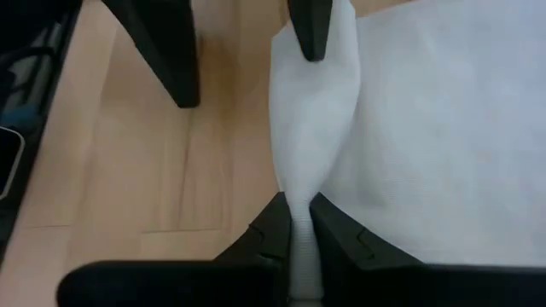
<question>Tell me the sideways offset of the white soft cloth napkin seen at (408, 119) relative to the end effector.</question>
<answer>Roughly 0.037m to the right for the white soft cloth napkin seen at (408, 119).</answer>
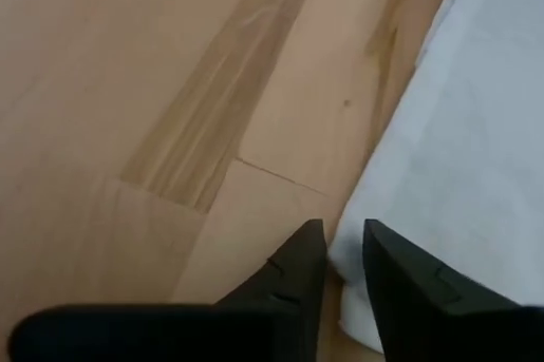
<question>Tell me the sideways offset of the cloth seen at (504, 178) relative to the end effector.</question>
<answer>Roughly 0.070m to the right for the cloth seen at (504, 178).</answer>
